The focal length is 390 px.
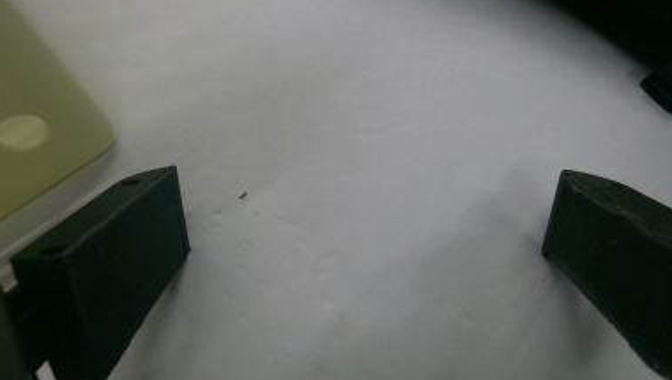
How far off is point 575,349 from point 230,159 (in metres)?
0.099

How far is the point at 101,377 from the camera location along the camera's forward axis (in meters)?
0.061

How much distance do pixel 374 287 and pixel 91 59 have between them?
0.367 ft

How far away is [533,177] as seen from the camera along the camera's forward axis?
0.352 ft

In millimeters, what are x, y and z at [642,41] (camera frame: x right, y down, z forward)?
(106, -51, 130)

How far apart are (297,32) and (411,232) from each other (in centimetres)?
7.6

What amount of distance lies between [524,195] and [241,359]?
0.084m

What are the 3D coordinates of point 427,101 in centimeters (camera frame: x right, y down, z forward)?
(2.8, -2.7, 11.7)

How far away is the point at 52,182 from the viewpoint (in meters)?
0.100

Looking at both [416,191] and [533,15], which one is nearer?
[416,191]

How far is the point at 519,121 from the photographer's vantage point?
0.379 feet

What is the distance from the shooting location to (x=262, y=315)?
0.090m

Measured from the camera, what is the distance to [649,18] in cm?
12.7

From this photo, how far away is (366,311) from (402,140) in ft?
0.162

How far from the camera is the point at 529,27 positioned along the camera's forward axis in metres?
0.132

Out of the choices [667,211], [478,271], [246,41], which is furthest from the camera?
[246,41]

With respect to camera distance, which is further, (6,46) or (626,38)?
(626,38)

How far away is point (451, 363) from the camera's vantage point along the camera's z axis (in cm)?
8.7

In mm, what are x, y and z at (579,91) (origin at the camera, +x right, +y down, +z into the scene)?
(78, -32, 121)

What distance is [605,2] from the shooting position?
0.135 meters

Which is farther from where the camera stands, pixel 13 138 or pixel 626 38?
pixel 626 38

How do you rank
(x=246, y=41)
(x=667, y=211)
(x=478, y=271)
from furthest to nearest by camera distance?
(x=246, y=41) → (x=478, y=271) → (x=667, y=211)
